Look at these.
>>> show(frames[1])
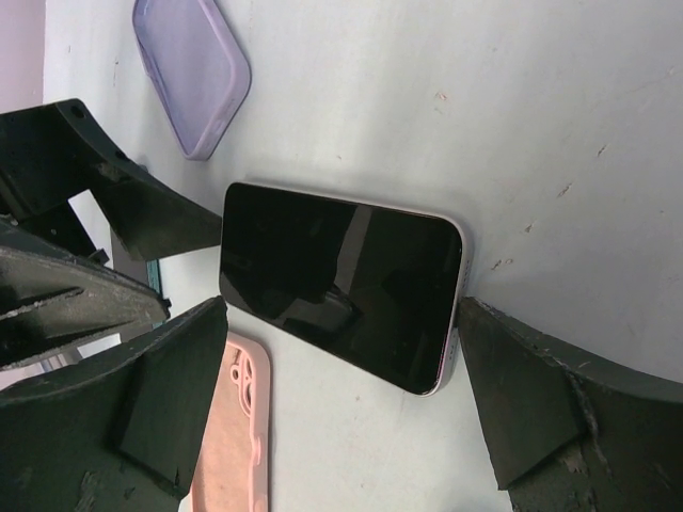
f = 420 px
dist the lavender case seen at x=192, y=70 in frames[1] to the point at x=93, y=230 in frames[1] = 24.5 centimetres
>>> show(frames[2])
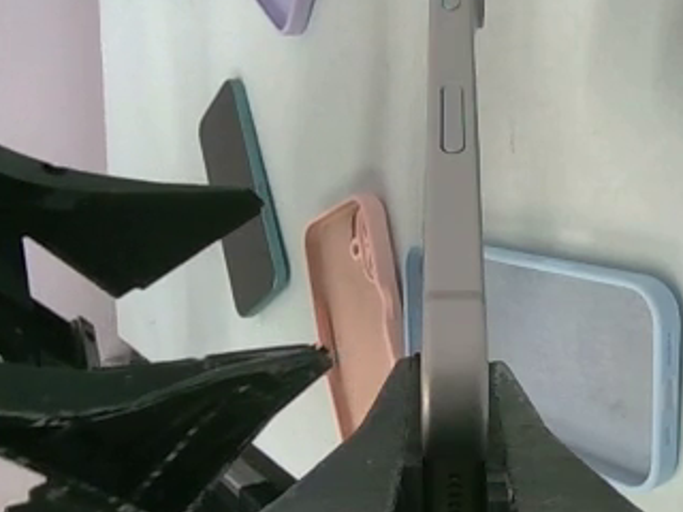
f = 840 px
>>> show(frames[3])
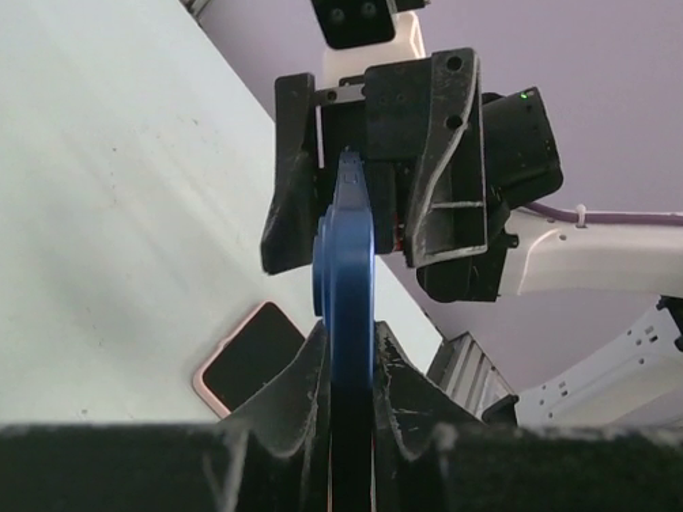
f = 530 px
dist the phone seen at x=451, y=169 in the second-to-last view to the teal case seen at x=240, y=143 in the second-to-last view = 43.6 centimetres
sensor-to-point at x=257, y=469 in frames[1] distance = 23.2 centimetres
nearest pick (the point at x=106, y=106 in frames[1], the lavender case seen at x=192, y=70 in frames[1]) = the lavender case seen at x=192, y=70 in frames[1]
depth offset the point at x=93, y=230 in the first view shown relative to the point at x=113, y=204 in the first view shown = 17.6 centimetres
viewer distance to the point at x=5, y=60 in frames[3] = 51.6 centimetres
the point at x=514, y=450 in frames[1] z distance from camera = 10.1 centimetres
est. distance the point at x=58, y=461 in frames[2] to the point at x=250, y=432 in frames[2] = 6.4 centimetres
